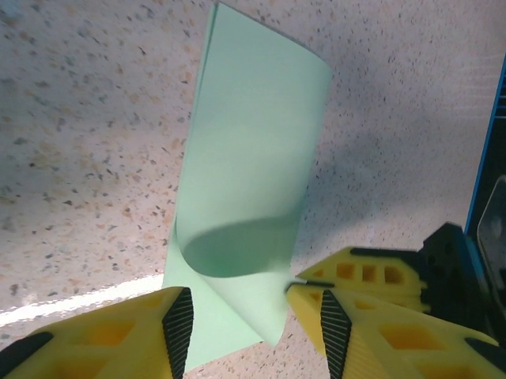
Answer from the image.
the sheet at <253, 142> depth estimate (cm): 17
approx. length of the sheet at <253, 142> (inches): 6
